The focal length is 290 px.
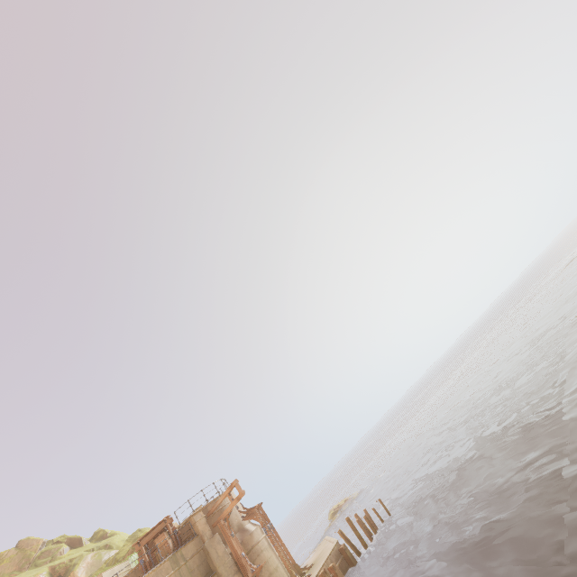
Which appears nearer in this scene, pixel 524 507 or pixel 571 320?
pixel 524 507

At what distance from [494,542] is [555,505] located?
2.81m

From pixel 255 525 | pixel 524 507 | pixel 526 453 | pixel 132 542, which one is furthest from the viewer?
pixel 132 542

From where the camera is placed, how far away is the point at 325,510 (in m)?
73.2

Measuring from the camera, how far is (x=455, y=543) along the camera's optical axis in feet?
43.1

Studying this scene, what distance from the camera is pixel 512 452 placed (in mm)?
15617

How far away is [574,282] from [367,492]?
135 ft

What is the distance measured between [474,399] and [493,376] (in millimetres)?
4372

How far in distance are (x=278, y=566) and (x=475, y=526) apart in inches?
507

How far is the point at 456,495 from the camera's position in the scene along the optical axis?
1705cm

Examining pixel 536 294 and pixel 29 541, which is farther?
pixel 536 294

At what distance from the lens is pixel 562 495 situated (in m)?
10.1

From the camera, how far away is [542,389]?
62.7ft

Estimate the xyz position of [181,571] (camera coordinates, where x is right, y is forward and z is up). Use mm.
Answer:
(-5856, 15812, -15491)

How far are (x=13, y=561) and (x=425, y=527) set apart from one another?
3485 cm

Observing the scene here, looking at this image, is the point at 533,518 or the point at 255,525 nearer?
the point at 533,518

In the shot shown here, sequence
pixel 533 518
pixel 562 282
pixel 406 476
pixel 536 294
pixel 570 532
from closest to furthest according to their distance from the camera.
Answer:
pixel 570 532
pixel 533 518
pixel 406 476
pixel 562 282
pixel 536 294

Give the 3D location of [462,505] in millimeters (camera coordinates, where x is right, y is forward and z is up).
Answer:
(9340, 15445, -11608)

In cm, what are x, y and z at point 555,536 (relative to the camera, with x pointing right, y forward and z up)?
(825, 891, -767)

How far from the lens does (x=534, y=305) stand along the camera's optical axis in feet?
186

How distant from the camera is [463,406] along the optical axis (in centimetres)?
3547

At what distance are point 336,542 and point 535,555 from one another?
14.1 metres

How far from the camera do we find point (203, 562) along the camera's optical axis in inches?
658
